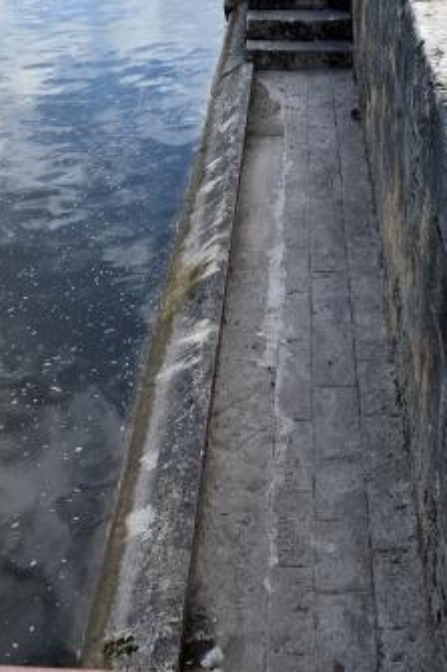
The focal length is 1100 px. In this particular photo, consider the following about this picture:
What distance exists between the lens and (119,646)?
4.00 meters

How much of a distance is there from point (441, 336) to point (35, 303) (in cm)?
457

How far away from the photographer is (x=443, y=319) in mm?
3648

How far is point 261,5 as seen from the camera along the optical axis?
32.9 ft

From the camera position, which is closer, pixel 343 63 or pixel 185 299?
pixel 185 299

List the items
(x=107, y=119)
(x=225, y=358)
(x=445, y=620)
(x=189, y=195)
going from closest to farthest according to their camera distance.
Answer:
(x=445, y=620) < (x=225, y=358) < (x=189, y=195) < (x=107, y=119)

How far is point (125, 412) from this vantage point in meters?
6.60

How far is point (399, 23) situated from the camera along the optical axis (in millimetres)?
5537

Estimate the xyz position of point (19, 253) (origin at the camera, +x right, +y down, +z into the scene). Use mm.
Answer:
(-1569, -634, 8478)

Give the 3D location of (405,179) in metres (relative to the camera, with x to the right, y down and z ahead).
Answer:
(0.84, -0.72, 4.99)

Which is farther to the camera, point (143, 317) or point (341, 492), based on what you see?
point (143, 317)

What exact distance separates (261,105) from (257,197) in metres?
1.94

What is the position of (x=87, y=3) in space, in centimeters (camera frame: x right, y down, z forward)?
(-188, -458, 1491)

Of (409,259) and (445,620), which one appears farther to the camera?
(409,259)

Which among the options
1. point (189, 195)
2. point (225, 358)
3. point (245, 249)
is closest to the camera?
point (225, 358)

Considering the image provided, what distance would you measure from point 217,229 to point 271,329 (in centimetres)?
131

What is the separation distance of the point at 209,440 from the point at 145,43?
931 cm

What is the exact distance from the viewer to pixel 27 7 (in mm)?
14921

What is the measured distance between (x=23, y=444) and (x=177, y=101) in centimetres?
601

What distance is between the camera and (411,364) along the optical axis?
4506 mm

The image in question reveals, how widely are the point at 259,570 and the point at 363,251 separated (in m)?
2.69

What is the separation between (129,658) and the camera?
3906 mm

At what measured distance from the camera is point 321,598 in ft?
13.2
